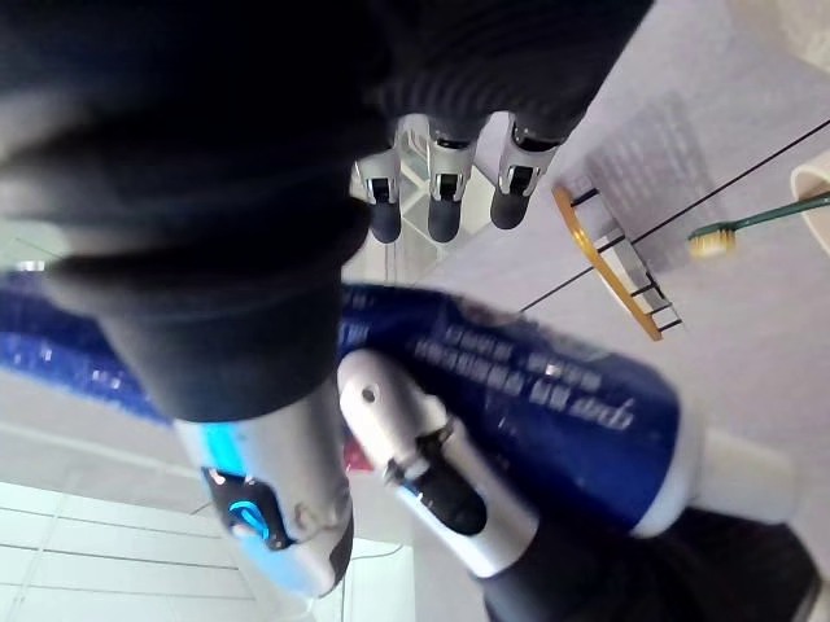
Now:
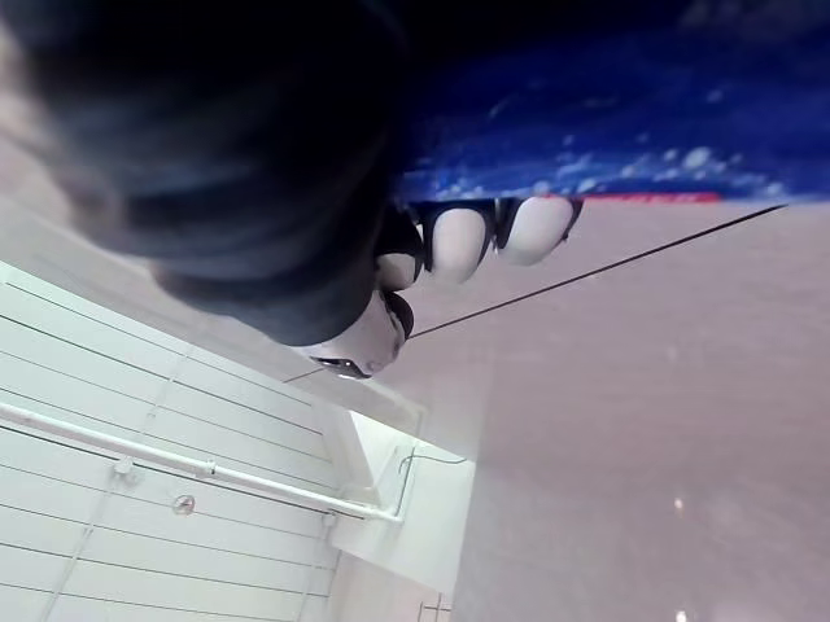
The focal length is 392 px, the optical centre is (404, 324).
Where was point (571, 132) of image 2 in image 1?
moved
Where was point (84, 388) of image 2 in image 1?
out of view
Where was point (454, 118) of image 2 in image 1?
moved
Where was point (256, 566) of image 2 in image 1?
out of view
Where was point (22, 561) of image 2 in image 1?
out of view
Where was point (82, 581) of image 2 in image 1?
out of view
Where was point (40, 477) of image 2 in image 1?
out of view
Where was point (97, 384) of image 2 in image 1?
out of view
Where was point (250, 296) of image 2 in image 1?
on the gripper
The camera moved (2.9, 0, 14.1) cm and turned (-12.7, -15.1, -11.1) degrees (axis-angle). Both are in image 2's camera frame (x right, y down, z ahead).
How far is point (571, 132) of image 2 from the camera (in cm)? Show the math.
Match in image 1: it moved, so can't triangulate
Estimated depth ≈ 7.0 cm
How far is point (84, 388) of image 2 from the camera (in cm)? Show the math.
Match in image 1: out of view, so can't triangulate
Estimated depth ≈ 164.2 cm
